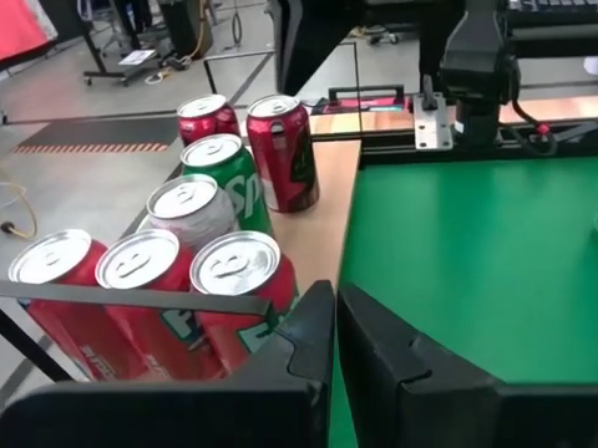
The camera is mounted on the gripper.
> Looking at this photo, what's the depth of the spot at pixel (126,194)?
91.1 in
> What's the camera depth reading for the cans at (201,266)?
9.4 in
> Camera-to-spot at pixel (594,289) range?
14.6 in
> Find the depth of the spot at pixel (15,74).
192.7 in
